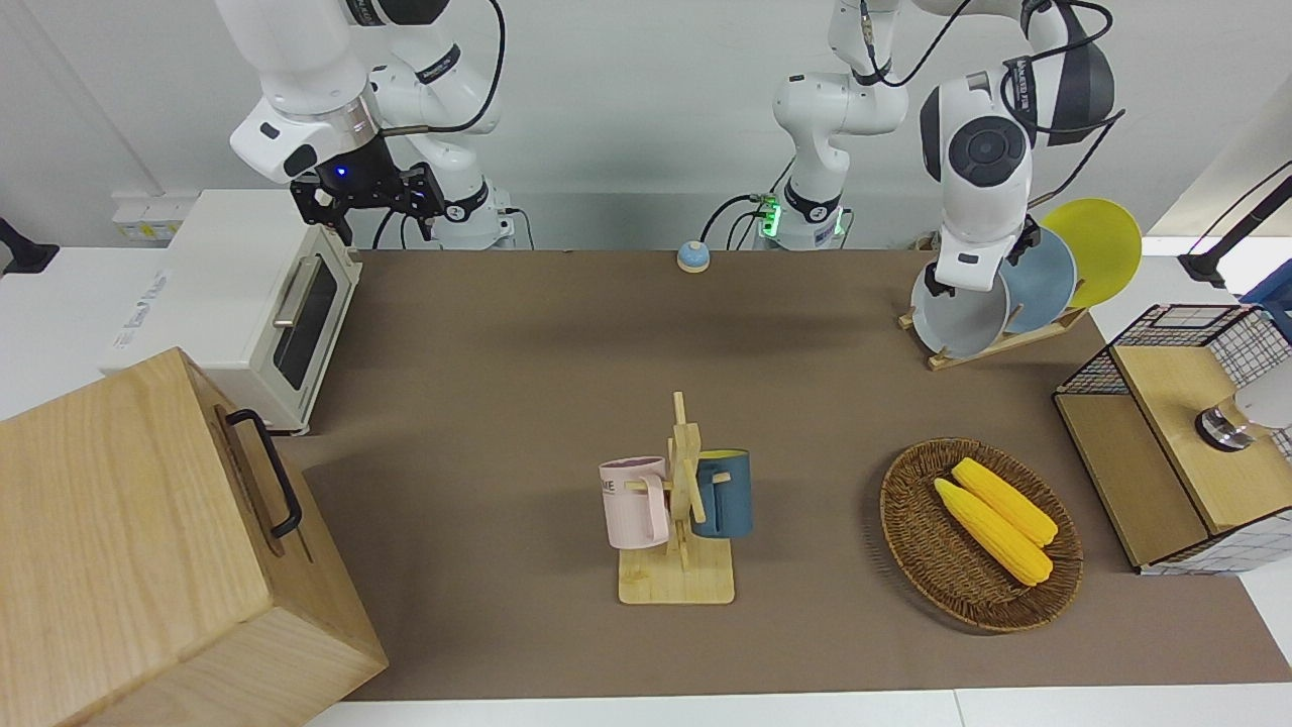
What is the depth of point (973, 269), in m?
0.738
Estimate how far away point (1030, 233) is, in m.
0.817
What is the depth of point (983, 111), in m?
0.636
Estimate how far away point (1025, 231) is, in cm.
82.3
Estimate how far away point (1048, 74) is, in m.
0.639
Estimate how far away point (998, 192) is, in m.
0.631
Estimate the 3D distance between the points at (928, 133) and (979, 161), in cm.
9.6
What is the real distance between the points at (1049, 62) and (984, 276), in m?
0.229
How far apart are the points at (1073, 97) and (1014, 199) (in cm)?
11.3
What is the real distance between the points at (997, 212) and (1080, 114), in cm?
12.1
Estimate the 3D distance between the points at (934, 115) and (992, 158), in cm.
10.6
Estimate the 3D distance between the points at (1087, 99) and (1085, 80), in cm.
1.9
